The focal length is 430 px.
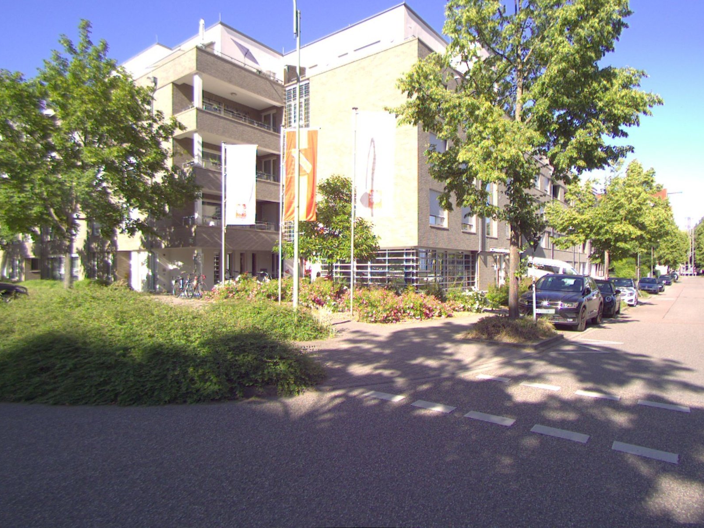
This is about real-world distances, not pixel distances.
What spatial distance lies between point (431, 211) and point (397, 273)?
3.64 m

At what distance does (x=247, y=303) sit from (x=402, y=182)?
43.1ft

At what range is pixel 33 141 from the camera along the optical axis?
18917mm

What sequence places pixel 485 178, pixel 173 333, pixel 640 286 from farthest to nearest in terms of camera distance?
pixel 640 286 → pixel 485 178 → pixel 173 333

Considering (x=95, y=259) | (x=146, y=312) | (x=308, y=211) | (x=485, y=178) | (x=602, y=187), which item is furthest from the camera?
(x=95, y=259)

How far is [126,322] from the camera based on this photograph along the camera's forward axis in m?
6.46

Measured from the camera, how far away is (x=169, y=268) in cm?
2540

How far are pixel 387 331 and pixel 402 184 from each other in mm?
12886

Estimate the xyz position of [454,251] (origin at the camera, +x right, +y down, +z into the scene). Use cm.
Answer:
(614, -69, 2568)

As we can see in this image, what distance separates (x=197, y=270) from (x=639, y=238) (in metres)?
22.4

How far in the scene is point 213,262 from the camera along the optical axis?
85.7ft

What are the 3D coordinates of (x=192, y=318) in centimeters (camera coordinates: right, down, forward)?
(-239, 79, 656)

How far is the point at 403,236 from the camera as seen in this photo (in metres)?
21.5

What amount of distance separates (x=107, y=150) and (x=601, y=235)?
2224 centimetres

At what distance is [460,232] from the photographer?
2508cm

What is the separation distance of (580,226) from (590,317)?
30.8 feet

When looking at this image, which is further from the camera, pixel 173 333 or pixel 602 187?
pixel 602 187

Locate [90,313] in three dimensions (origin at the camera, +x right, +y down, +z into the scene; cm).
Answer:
(-406, 74, 684)

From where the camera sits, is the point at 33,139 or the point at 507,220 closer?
the point at 507,220

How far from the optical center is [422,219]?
2156cm

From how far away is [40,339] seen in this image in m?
5.98

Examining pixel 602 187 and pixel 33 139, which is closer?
pixel 33 139

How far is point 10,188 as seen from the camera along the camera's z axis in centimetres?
1671
